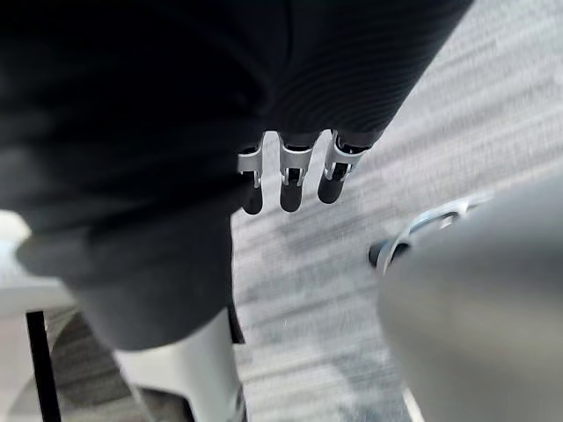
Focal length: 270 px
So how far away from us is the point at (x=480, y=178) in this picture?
47 centimetres

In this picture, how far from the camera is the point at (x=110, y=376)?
72 centimetres

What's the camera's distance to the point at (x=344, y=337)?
54 centimetres

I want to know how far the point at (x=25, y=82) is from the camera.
4 centimetres

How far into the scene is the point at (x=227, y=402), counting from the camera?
8 centimetres

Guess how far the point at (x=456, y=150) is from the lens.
49 centimetres

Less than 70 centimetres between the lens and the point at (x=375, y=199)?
Yes

